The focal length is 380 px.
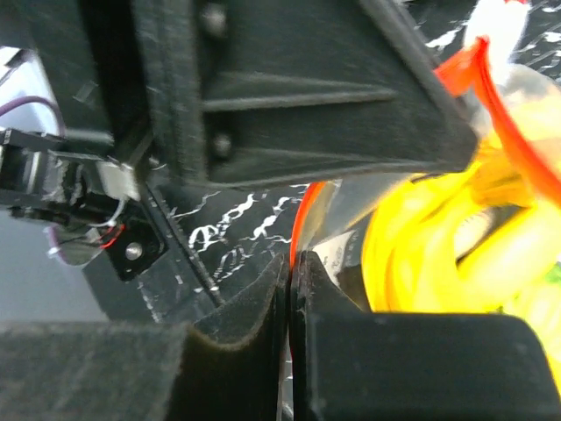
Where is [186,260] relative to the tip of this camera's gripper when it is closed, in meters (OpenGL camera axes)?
(-0.109, -0.038, -0.284)

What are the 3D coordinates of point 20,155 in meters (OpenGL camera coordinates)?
(-0.226, 0.048, -0.352)

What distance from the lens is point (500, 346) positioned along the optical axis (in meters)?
0.032

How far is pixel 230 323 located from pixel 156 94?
0.168 feet

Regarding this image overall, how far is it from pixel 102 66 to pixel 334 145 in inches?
2.28

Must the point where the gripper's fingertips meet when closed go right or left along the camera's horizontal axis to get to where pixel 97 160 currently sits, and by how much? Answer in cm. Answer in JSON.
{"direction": "left", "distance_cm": 4.5}

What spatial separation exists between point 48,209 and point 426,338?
0.402 m

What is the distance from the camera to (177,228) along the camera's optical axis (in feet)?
1.461

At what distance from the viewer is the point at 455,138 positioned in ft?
0.333

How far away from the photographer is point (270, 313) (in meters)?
0.088

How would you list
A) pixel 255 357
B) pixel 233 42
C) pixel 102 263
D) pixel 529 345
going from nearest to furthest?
1. pixel 529 345
2. pixel 255 357
3. pixel 233 42
4. pixel 102 263

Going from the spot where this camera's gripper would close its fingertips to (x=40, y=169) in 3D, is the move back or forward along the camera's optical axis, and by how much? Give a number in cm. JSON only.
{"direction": "forward", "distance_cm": 21.0}

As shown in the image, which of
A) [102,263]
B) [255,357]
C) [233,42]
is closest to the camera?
[255,357]

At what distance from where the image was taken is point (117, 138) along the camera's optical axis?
0.285 feet

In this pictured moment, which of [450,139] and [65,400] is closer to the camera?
[65,400]

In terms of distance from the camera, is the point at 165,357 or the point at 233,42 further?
the point at 233,42

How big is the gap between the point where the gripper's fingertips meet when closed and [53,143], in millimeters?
319

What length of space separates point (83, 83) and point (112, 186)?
2.2cm

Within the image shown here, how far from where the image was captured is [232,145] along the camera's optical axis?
10.5 cm

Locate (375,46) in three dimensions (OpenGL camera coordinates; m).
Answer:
(0.023, 0.039, -0.088)

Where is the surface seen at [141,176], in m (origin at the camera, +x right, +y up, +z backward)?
(-0.032, 0.008, -0.092)

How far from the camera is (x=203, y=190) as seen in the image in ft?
1.453

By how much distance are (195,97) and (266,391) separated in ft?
0.208

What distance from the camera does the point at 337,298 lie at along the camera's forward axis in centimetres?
9.6

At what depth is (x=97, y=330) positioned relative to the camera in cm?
3.6

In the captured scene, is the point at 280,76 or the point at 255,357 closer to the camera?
the point at 255,357

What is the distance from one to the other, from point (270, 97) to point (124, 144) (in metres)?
0.035
